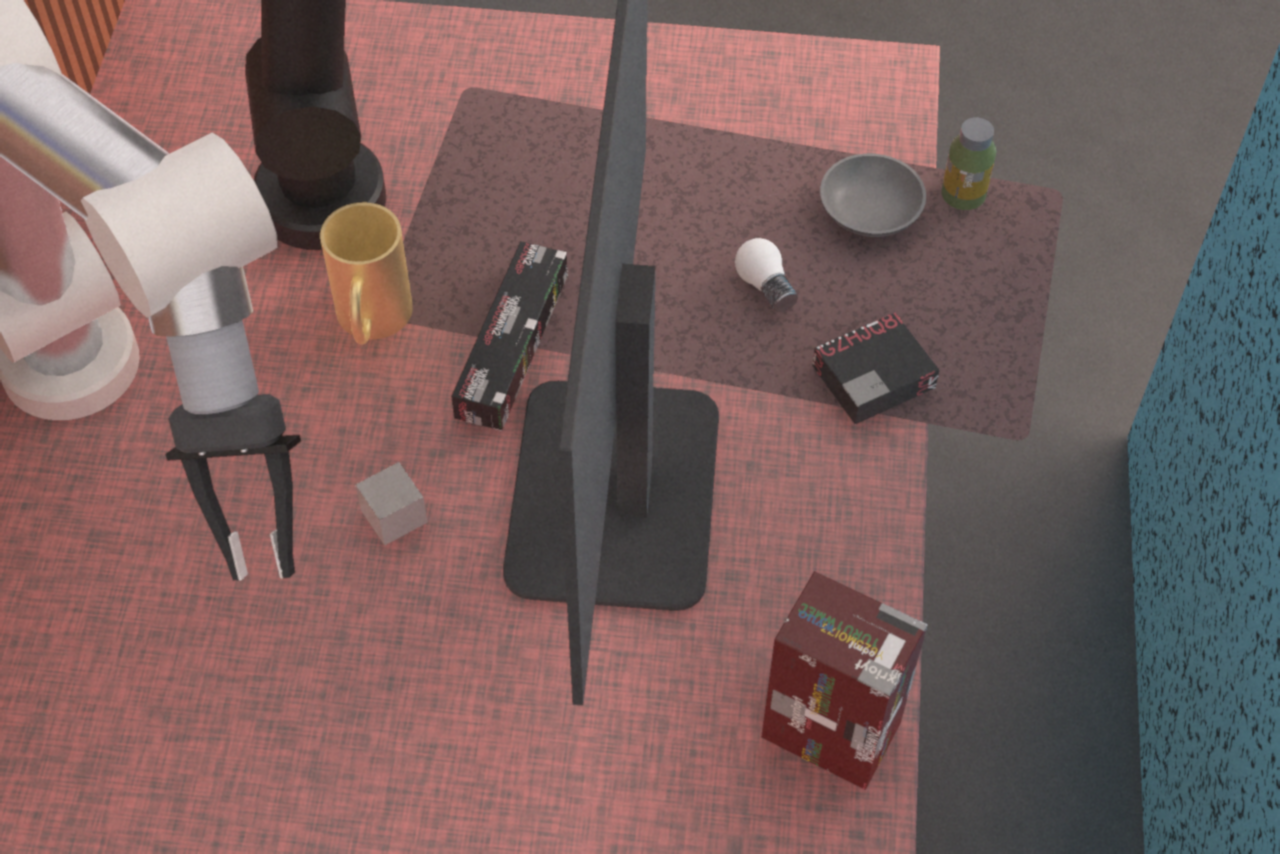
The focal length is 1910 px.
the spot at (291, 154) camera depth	6 ft
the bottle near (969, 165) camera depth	6 ft
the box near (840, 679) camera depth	4 ft
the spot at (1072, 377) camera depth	8 ft
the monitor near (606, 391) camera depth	4 ft
